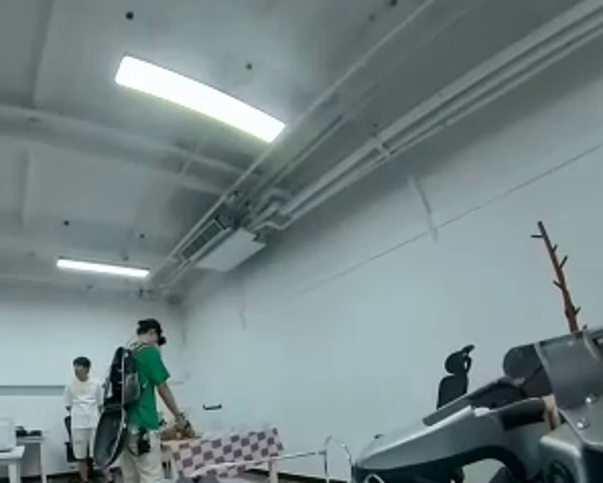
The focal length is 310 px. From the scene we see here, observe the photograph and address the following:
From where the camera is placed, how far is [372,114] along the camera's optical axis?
3188mm

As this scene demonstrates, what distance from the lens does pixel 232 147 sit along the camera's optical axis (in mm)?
3328

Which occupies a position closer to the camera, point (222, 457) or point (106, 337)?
point (222, 457)

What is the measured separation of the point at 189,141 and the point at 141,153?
51.1 cm

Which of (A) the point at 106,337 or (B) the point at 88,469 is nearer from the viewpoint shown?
(B) the point at 88,469

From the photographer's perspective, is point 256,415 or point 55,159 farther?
point 256,415

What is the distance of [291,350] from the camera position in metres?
3.496

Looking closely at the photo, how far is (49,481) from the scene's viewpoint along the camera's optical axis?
2.100 m

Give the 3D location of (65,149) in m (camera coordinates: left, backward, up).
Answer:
(2.010, -2.307, 0.986)

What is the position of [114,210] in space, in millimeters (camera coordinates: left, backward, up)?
(2212, -3375, 499)

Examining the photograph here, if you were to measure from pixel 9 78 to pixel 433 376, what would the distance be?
14.183 ft

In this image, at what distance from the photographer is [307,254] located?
372.5 cm

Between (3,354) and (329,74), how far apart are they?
512.1 cm

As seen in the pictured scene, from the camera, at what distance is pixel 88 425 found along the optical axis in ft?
8.238

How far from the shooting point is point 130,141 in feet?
9.053

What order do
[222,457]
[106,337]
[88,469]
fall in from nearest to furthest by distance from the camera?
[222,457] < [88,469] < [106,337]

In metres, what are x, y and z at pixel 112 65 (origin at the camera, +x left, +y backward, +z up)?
(1.400, -2.206, 1.569)

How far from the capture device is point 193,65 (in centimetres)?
251.2

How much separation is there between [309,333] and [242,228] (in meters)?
1.438

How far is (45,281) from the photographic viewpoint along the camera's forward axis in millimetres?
3404

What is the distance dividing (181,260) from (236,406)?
2263 millimetres

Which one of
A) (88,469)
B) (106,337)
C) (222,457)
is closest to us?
(222,457)

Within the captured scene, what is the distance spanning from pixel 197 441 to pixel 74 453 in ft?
7.505
